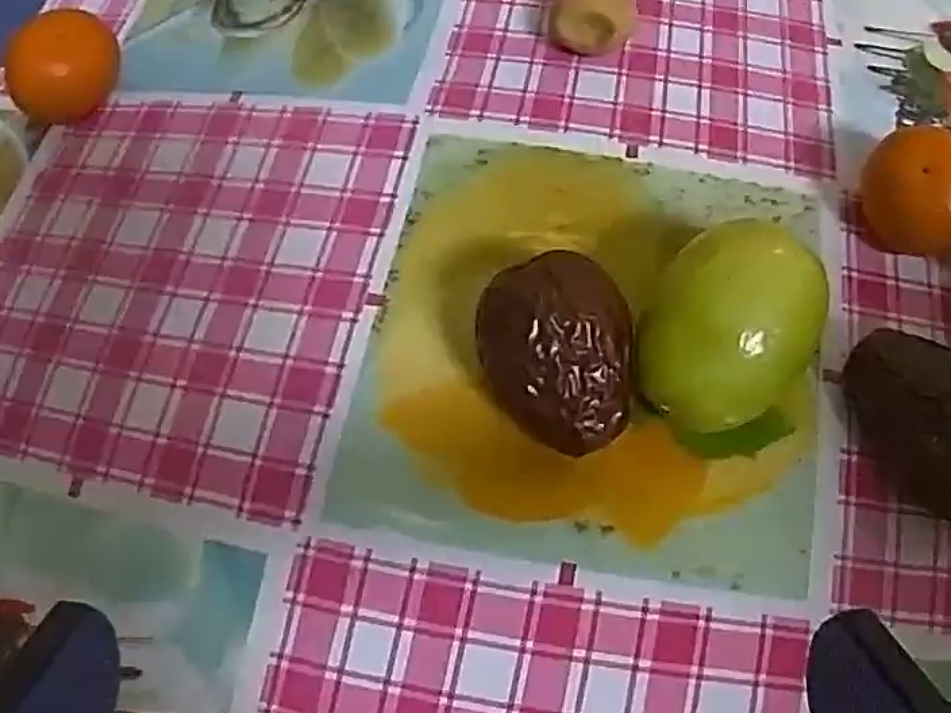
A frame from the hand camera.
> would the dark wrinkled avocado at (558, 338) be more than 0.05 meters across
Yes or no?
no
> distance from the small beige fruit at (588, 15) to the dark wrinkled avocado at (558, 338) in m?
0.114 meters
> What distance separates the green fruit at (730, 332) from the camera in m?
0.165 meters
